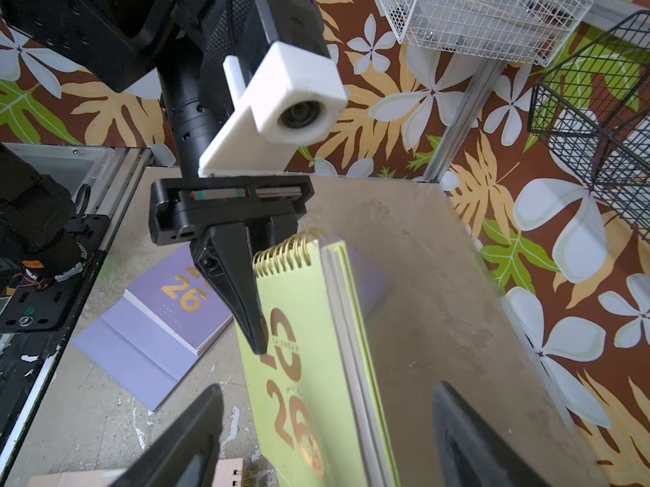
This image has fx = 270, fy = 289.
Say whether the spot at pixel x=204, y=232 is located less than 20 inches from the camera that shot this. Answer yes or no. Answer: Yes
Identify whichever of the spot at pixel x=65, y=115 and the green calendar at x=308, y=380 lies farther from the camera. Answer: That would be the spot at pixel x=65, y=115.
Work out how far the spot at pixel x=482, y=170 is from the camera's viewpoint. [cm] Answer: 63.4 centimetres.
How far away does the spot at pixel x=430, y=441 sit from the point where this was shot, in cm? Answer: About 37.0 centimetres from the camera.
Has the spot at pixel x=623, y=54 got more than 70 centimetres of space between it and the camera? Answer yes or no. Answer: No
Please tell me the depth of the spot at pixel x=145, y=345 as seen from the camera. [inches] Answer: About 15.0 inches from the camera.
